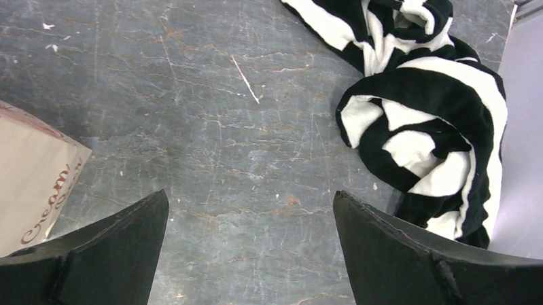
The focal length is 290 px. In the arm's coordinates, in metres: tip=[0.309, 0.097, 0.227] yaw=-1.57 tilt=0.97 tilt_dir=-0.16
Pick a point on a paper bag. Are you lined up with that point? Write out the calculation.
Paper bag: pixel (25, 159)
Where the gripper would land if it went straight down: (212, 188)
Error right in the picture ≈ -0.147 m
Error up in the picture ≈ 0.024 m
Picture right, in the arm's axes = (cos(yaw), sin(yaw)) = (cos(-1.57), sin(-1.57)) = (0.001, -1.000)
Picture up, in the arm's axes = (-sin(yaw), cos(yaw)) = (1.000, 0.001)
Move = error right * picture right + error up * picture up = -0.147 * (0.001, -1.000) + 0.024 * (1.000, 0.001) = (0.024, 0.147) m
New position = tip + move = (0.309, 0.097) + (0.024, 0.147) = (0.333, 0.244) m
Distance to move = sqrt(0.024^2 + 0.147^2) = 0.149 m
Lined up (within 0.02 m)? 0.149 >= 0.02, so no
